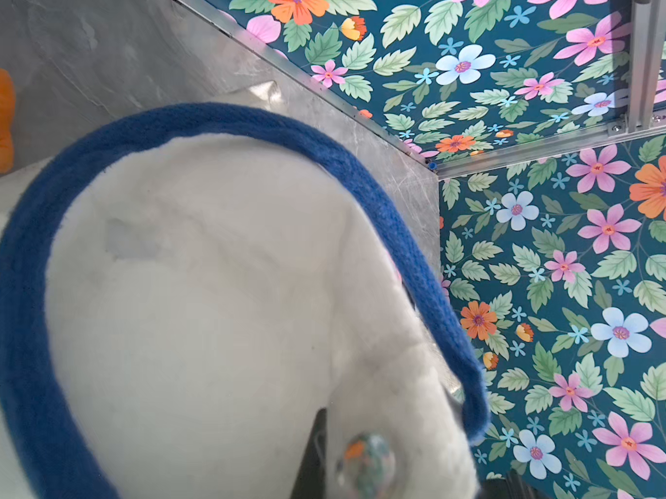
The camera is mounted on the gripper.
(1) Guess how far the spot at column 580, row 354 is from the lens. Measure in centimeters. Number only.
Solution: 67.3
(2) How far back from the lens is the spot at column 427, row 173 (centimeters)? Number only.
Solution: 80.6
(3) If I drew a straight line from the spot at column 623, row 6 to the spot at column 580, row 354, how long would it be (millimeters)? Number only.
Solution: 590
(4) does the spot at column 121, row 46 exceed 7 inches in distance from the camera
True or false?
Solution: True.
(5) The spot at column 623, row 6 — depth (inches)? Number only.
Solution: 15.2
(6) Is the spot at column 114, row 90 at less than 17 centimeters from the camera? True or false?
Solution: False.
